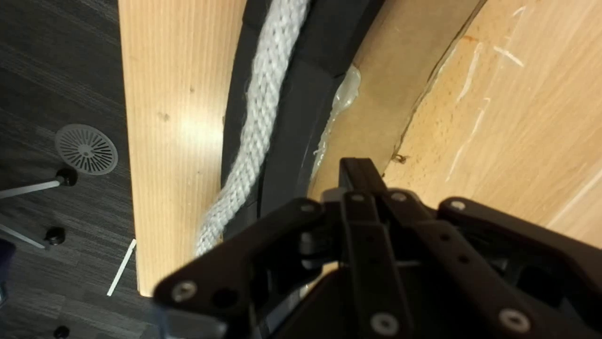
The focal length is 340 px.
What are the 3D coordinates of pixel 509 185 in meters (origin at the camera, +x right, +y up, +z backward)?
(0.181, -0.012, -0.301)

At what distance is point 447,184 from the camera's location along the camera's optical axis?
0.988ft

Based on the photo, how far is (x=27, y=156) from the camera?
137.3 cm

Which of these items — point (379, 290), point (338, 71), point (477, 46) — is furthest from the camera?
point (477, 46)

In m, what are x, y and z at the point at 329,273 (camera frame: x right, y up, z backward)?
(0.007, -0.028, -0.093)

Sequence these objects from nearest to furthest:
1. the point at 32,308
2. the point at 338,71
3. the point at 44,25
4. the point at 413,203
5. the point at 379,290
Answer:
1. the point at 379,290
2. the point at 413,203
3. the point at 338,71
4. the point at 44,25
5. the point at 32,308

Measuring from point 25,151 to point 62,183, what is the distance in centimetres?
18.3

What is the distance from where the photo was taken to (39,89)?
121.5cm

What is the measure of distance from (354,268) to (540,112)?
0.838ft

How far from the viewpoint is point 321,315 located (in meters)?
0.08

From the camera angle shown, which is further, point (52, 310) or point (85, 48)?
point (52, 310)

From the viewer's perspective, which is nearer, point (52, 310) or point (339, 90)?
point (339, 90)

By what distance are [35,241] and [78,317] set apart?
26.63 inches

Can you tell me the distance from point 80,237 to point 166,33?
5.672 ft

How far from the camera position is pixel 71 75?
1187 millimetres

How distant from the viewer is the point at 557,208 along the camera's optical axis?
1.034 feet

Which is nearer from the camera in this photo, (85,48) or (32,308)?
(85,48)

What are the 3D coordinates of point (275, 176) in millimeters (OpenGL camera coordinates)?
(-17, -3, -213)

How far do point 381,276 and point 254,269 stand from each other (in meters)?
0.03

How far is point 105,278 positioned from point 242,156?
1.94 meters

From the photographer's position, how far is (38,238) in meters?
1.56

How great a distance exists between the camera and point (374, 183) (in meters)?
0.14

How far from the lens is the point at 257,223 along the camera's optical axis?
0.11m
